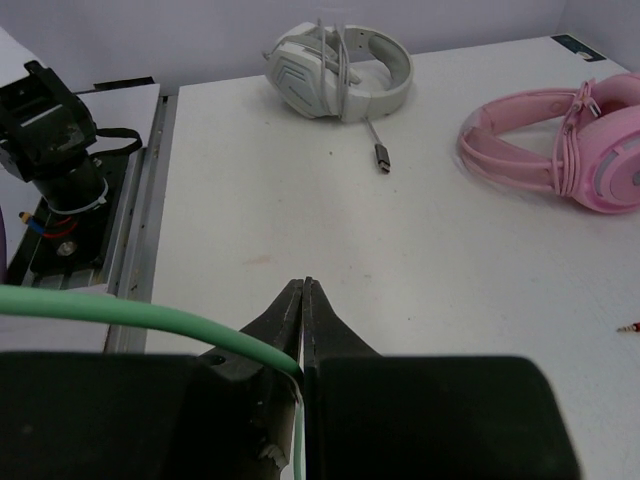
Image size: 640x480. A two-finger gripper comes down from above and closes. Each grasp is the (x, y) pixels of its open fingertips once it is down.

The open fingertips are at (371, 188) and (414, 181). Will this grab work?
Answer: No

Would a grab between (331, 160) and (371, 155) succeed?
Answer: No

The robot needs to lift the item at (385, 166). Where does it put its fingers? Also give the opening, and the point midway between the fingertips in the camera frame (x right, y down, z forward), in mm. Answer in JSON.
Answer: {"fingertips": [[367, 162], [396, 161]], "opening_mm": 36, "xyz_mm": [75, -103, 478]}

